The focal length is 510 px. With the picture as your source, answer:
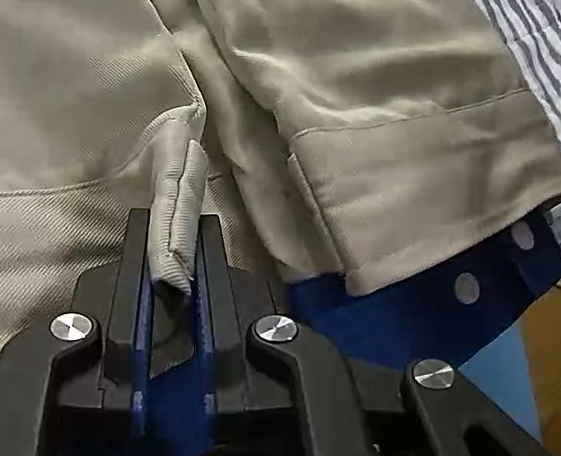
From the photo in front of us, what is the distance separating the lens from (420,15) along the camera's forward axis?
0.185 metres

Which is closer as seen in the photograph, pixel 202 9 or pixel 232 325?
pixel 232 325

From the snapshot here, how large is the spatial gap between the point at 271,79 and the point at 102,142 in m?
0.056

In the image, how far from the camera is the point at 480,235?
160mm

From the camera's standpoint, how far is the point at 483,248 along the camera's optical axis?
17.9cm

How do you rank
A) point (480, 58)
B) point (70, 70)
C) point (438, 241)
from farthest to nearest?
point (480, 58) → point (438, 241) → point (70, 70)

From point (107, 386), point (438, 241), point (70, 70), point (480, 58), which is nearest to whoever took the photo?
point (107, 386)

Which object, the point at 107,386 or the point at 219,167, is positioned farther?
the point at 219,167

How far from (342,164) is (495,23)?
8.48 inches

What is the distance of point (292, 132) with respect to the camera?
0.146 meters

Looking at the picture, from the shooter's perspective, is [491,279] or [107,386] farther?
[491,279]

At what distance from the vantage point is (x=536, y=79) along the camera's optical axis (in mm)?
290

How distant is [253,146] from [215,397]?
9.0 cm

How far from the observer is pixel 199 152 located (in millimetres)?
129

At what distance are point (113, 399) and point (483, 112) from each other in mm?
165

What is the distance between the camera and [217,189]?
14.5cm

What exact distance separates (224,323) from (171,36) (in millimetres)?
91

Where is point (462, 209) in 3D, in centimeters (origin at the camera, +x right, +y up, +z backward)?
(6.0, 0.3, -16.1)

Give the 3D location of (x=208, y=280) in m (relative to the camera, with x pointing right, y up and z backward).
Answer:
(-0.013, -0.010, -0.096)

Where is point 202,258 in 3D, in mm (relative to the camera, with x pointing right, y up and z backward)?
(-16, -6, -104)

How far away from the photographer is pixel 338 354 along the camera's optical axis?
0.262 feet

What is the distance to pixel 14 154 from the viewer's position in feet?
0.357

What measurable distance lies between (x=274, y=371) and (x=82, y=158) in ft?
0.240
